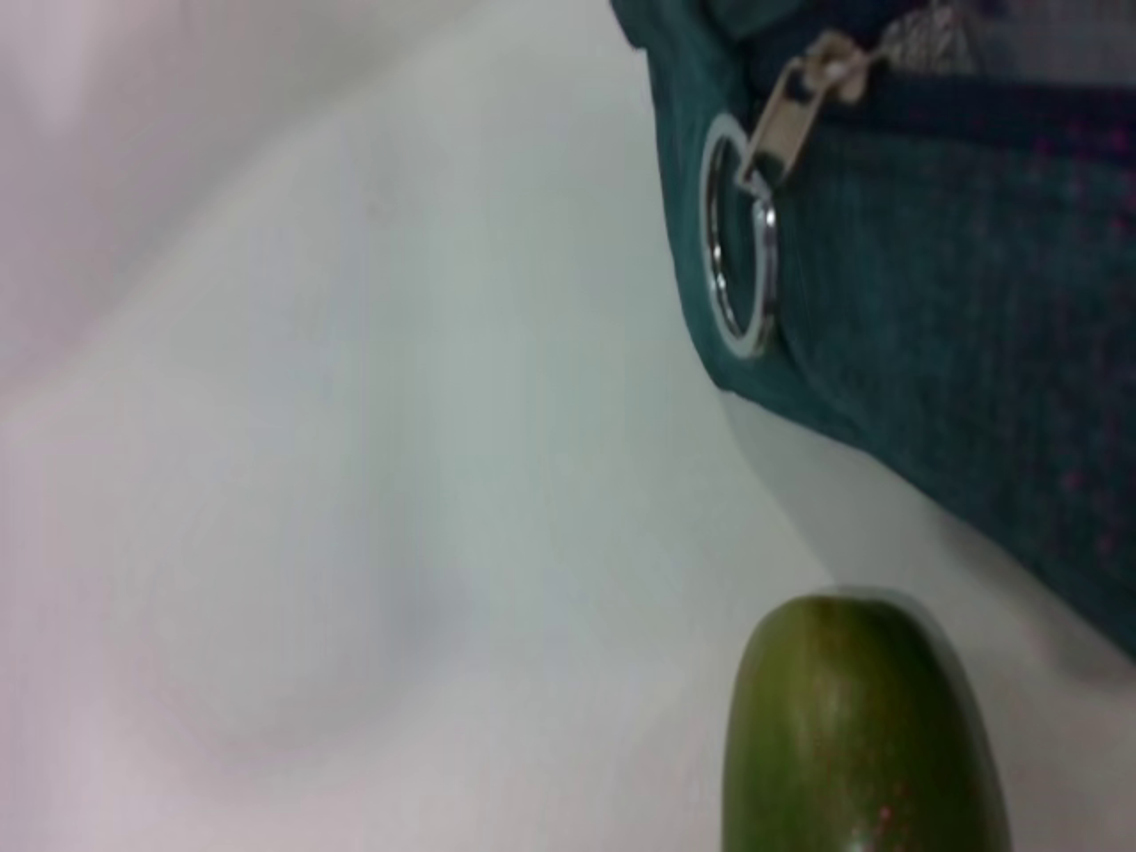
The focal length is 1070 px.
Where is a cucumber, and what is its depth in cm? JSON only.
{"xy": [858, 753], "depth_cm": 16.1}
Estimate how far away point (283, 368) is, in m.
0.237
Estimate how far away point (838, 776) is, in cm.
16.2
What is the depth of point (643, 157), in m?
0.230
